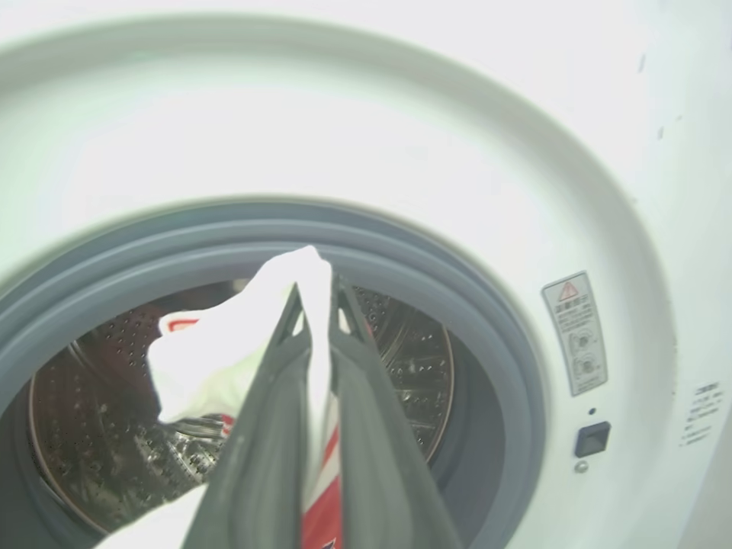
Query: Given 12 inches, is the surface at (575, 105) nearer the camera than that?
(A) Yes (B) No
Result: (A) Yes
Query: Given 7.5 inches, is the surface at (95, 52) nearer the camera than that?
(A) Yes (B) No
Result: (A) Yes
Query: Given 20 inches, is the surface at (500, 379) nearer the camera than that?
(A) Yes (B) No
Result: (A) Yes
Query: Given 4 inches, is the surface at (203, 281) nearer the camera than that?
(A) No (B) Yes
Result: (A) No
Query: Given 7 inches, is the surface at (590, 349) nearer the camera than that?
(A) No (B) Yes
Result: (A) No
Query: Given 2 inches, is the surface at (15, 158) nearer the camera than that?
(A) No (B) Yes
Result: (A) No
